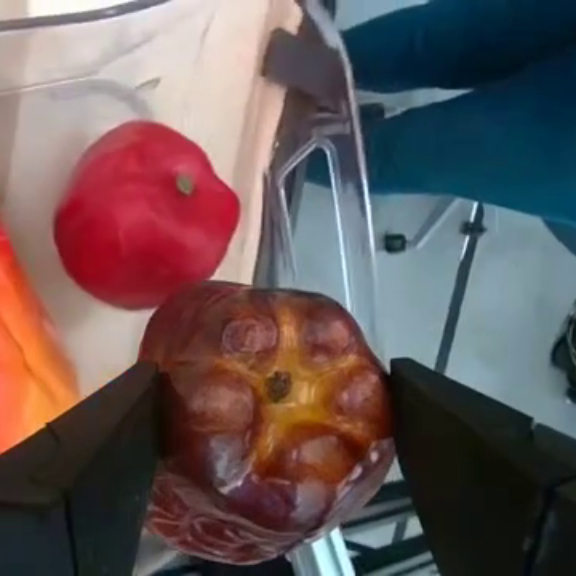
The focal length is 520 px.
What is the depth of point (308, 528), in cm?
9.4
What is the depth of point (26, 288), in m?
0.16
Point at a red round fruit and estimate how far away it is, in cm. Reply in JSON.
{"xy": [144, 215], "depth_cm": 16.9}
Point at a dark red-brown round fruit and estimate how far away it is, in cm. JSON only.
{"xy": [268, 418], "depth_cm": 9.4}
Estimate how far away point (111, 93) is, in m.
0.22
